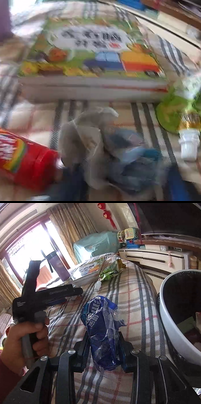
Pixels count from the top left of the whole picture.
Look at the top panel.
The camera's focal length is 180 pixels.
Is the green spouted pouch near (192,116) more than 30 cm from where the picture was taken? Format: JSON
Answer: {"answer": false}
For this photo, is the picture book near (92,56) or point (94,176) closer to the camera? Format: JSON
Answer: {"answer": "point (94,176)"}
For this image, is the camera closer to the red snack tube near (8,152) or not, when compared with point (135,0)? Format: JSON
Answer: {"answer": true}
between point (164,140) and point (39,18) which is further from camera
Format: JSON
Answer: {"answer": "point (39,18)"}
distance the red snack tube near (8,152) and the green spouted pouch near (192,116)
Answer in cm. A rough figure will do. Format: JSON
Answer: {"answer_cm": 16}
